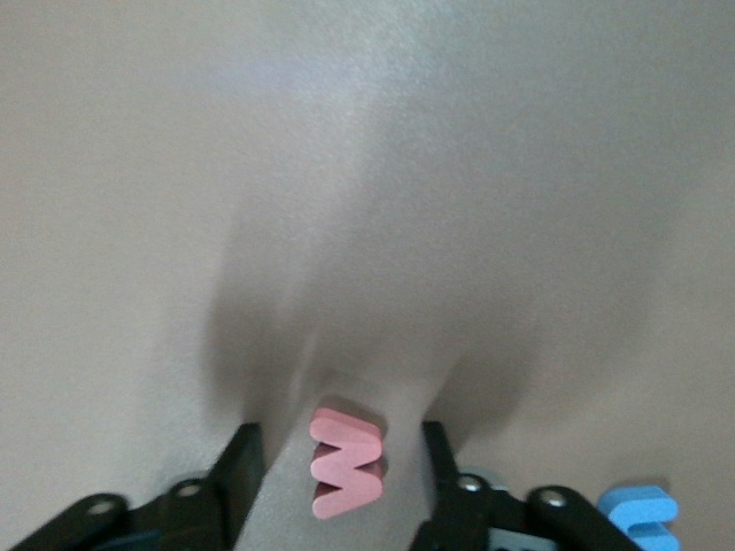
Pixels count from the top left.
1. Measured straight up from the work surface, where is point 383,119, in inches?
0.0
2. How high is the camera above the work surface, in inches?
5.7
